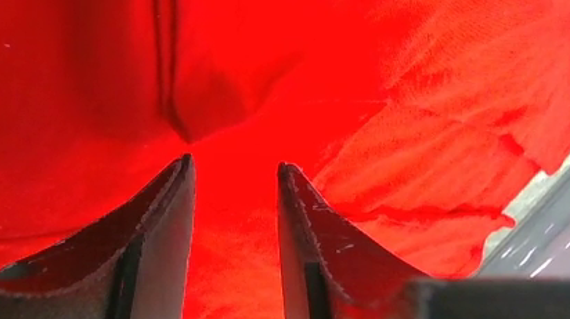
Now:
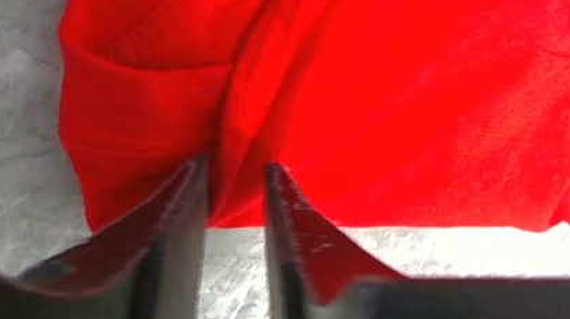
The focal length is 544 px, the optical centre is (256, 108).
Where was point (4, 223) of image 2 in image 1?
out of view
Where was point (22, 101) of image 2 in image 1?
out of view
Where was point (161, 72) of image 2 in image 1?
out of view
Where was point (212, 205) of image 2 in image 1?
moved
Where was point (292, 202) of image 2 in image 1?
on the gripper
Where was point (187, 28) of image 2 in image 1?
out of view
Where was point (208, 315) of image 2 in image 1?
out of view
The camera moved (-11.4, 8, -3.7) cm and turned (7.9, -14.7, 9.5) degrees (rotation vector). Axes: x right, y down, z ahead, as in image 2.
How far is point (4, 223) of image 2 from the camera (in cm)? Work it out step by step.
In image 1: out of view, so can't triangulate
Depth ≈ 14.7 cm
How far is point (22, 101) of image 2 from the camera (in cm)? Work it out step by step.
In image 1: out of view, so can't triangulate
Depth ≈ 13.5 cm
